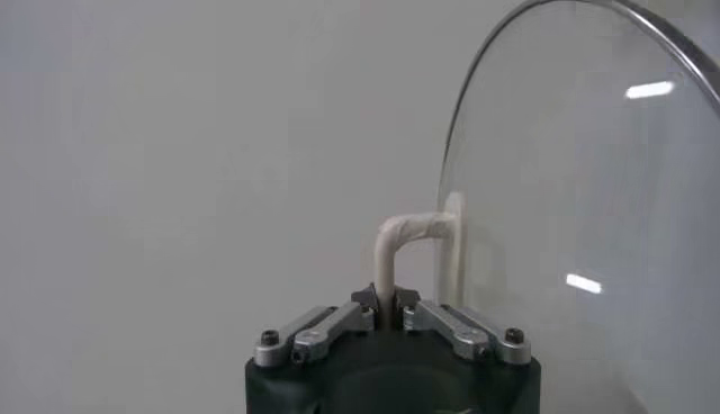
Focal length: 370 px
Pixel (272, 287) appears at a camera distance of 0.59 metres.
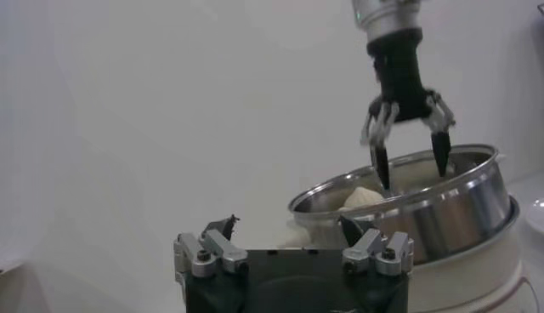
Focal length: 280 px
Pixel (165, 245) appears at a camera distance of 0.69 metres.
